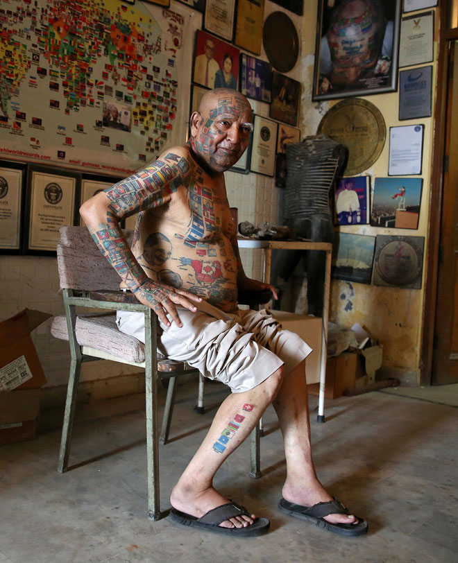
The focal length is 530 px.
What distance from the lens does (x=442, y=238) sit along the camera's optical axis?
12.4ft

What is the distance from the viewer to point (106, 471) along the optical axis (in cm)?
202

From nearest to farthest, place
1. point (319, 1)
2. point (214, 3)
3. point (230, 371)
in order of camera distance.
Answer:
point (230, 371) → point (214, 3) → point (319, 1)

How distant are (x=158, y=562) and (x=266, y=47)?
3583 mm

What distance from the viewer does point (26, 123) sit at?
2.53m

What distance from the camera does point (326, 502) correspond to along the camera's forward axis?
1690 millimetres

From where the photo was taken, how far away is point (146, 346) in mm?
1646

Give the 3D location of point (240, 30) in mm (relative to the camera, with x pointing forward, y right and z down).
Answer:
(3699, 80, -1759)

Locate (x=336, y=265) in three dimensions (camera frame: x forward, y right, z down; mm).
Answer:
(4141, 842, -123)

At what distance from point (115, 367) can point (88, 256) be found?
1222 mm

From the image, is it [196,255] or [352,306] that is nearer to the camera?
[196,255]

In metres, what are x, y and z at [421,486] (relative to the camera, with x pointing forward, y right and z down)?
(2.02, 0.74, 0.79)

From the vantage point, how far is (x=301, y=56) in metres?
4.32

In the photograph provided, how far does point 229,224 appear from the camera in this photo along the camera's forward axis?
1937 millimetres

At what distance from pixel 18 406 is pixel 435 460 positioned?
1.80m

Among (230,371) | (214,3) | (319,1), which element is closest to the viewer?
(230,371)

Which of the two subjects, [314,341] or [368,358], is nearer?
[314,341]

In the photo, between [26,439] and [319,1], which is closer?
[26,439]

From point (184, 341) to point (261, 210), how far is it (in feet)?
8.24

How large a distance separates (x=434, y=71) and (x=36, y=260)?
2.96 m

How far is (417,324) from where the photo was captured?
3783mm

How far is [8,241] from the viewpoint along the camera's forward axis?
253cm

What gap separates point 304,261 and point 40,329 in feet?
7.02
